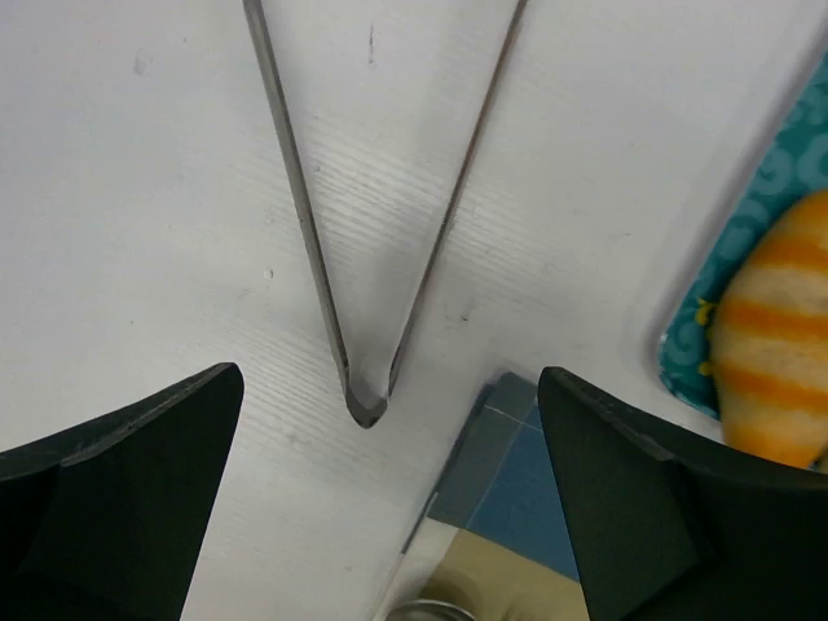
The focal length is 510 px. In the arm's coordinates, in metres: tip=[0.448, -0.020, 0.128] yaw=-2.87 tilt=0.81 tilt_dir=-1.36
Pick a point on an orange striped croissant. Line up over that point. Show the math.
Orange striped croissant: pixel (769, 337)
Spot straight below the gripper: (384, 337)
Gap right in the picture ~ 0.161 m
Gap up in the picture ~ 0.005 m
Picture right, in the arm's axes = (cos(yaw), sin(yaw)) = (cos(-2.87), sin(-2.87)) = (-0.963, -0.268)
Picture up, in the arm's axes = (-sin(yaw), cos(yaw)) = (0.268, -0.963)
Move = gap right * picture right + gap up * picture up = 0.161 * (-0.963, -0.268) + 0.005 * (0.268, -0.963) = (-0.154, -0.048) m
New position = tip + move = (0.448, -0.020) + (-0.154, -0.048) = (0.294, -0.068) m
Length of the move = sqrt((-0.154)**2 + (-0.048)**2) = 0.161 m
Lined up before moving (within 0.02 m)? 0.161 >= 0.02, so no
